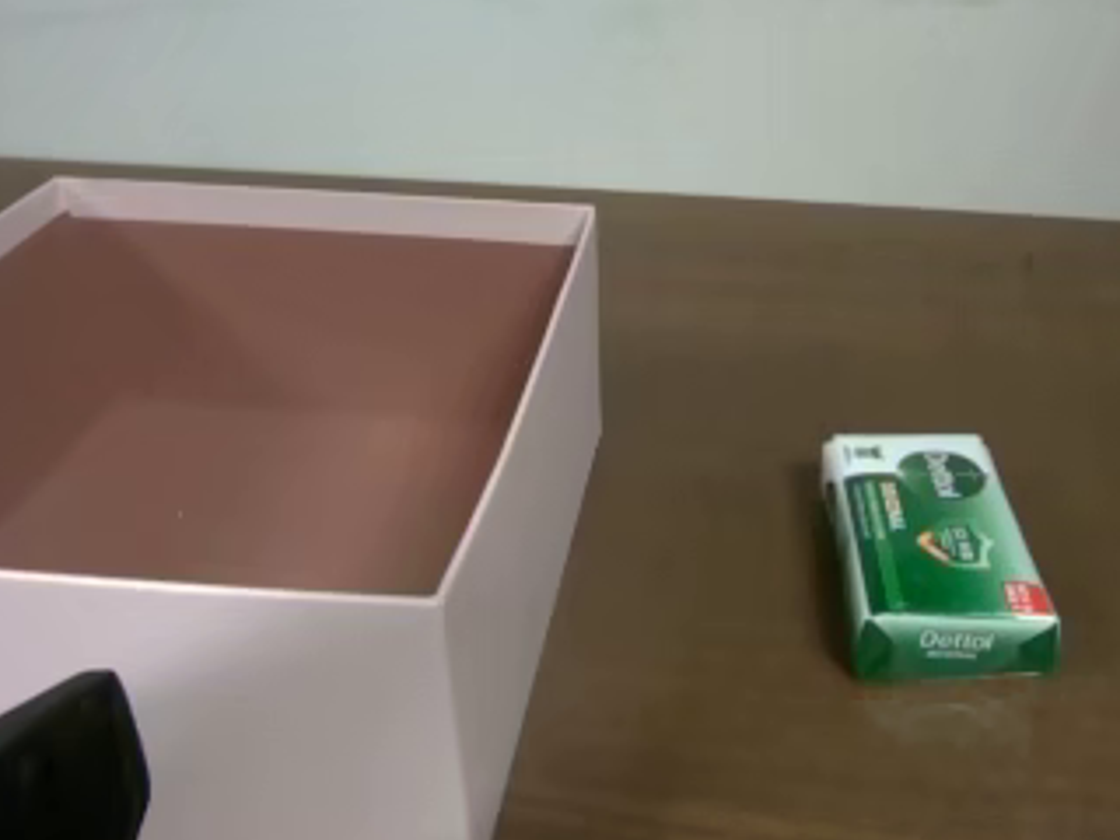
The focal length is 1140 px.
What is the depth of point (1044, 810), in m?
0.287
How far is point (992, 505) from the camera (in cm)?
35.0
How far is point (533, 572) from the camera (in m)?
0.305
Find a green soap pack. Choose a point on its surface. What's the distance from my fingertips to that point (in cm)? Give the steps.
Where the fingertips would meet: pixel (684, 735), depth: about 9.5 cm
Green soap pack: pixel (950, 600), depth: about 31.5 cm
Forward = object depth - fingertip depth = 31.5 - 9.5 = 22.0 cm
Right of the fingertips: about 7.3 cm
Down from the fingertips: about 4.4 cm
Total distance = sqrt(forward^2 + right^2 + down^2) = sqrt(22.0^2 + 7.3^2 + 4.4^2) = 23.6 cm
